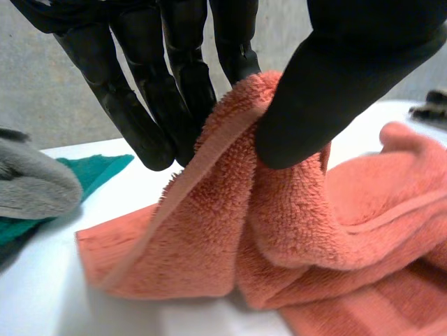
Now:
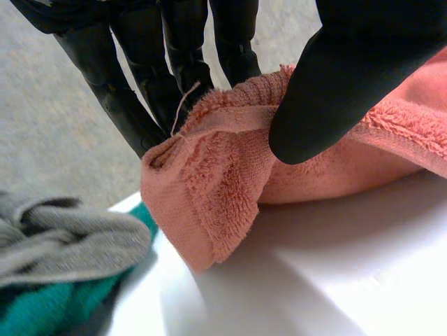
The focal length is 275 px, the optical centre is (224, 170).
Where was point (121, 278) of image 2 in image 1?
[40, 223]
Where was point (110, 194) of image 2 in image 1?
[65, 134]
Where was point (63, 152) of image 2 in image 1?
[31, 76]
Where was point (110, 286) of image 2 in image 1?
[27, 227]
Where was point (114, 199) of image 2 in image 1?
[67, 140]
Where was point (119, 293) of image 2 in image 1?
[34, 236]
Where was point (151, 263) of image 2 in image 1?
[74, 219]
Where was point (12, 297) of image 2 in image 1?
out of view
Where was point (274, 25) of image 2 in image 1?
[278, 43]
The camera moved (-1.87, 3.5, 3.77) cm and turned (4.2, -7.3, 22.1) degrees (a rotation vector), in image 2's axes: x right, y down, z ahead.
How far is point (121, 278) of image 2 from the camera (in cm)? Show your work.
Match in image 1: (40, 223)
Lens distortion: small
With the camera's turn undone = (40, 223) rotated by (-4.2, 7.3, -22.1) degrees = (117, 296)
Parallax in y = 296 − 278 = 18 px
Pixels from centre = 296 − 170 = 126 px
Depth = (focal length × move down − pixels from centre × move ahead) / parallax = (275 × 3.5 − 126 × 3.77) / 18 = (962.5 − 475.02) / 18 = 487.48 / 18 = 27.1 cm
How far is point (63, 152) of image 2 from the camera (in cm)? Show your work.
Match in image 1: (31, 76)
Lens distortion: small
With the camera's turn undone = (31, 76) rotated by (-4.2, 7.3, -22.1) degrees = (65, 169)
Parallax in y = 169 − 152 = 17 px
Pixels from centre = 169 − 170 = -1 px
Depth = (focal length × move down − pixels from centre × move ahead) / parallax = (275 × 3.5 − (-1) × 3.77) / 17 = (962.5 − (-3.77)) / 17 = 966.27 / 17 = 56.8 cm
